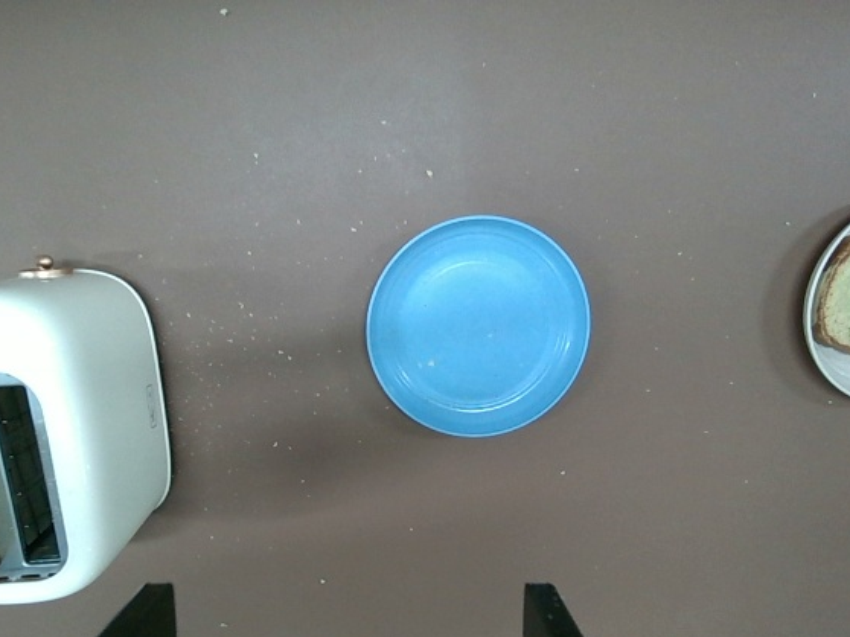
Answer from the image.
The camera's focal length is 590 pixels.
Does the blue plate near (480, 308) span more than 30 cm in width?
Nope

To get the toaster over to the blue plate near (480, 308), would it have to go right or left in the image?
Right

